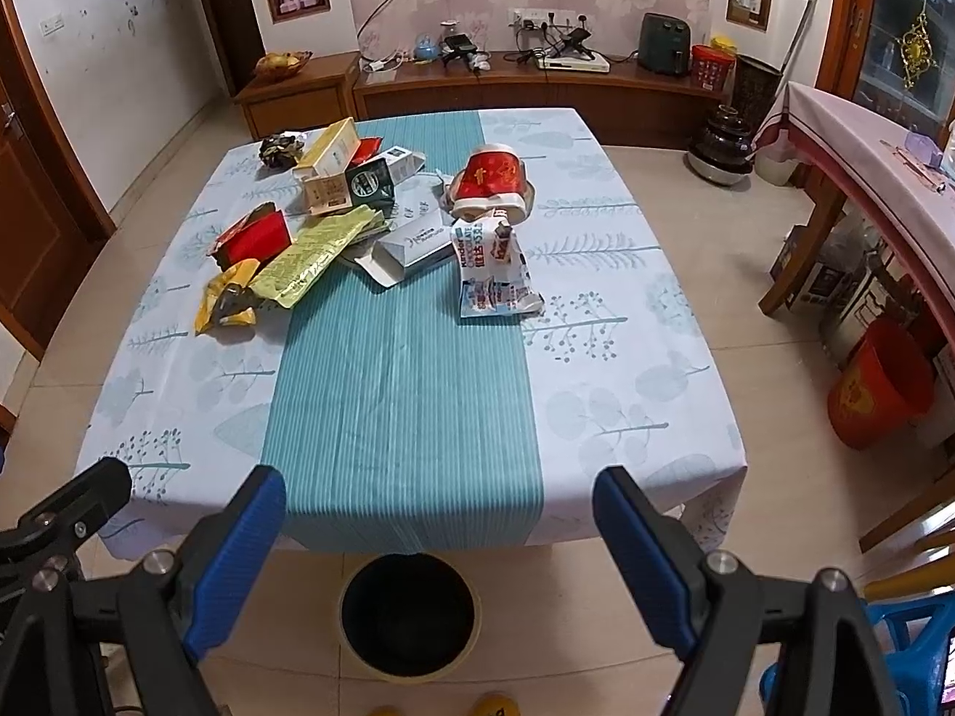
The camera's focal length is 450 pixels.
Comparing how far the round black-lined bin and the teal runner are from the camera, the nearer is the teal runner.
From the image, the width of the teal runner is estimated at 23cm.
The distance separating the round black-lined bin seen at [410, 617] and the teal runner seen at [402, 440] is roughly 61cm.
